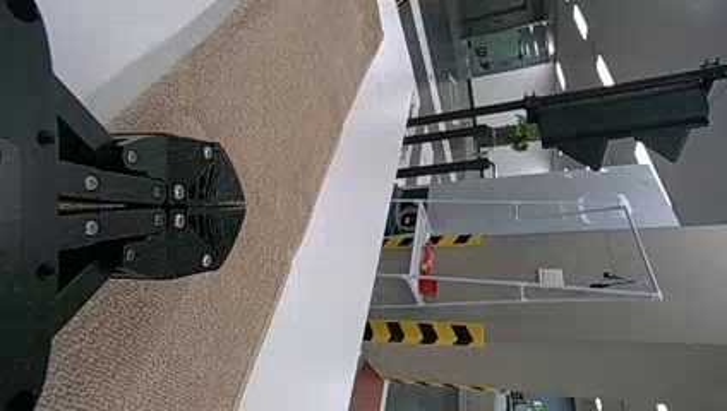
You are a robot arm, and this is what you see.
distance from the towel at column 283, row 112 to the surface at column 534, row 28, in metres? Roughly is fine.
approx. 11.1 m
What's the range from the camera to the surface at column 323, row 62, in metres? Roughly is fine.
approx. 0.4 m
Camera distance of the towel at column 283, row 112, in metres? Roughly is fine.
approx. 0.3 m
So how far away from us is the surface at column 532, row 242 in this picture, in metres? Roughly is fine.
approx. 2.2 m
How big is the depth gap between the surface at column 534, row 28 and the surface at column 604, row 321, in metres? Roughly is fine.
approx. 7.7 m
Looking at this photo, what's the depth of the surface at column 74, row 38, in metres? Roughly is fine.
approx. 0.2 m
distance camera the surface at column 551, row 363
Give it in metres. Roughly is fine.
approx. 2.0 m
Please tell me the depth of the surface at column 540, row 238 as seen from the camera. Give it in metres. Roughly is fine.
approx. 2.2 m
